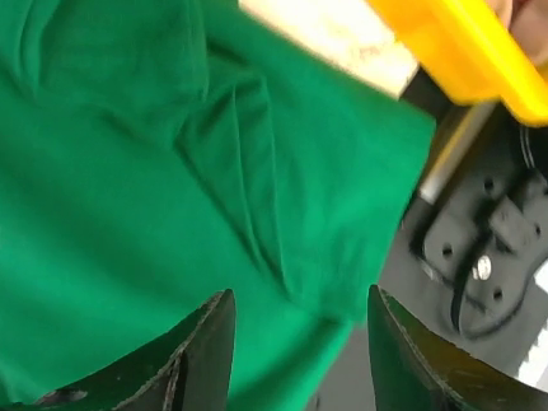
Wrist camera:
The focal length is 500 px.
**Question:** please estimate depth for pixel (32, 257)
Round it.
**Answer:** 18 cm

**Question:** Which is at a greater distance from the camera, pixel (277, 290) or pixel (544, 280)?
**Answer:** pixel (544, 280)

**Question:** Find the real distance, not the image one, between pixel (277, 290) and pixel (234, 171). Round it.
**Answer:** 5 cm

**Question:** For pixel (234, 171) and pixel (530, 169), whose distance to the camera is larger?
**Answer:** pixel (530, 169)

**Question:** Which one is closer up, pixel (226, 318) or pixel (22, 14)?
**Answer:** pixel (226, 318)

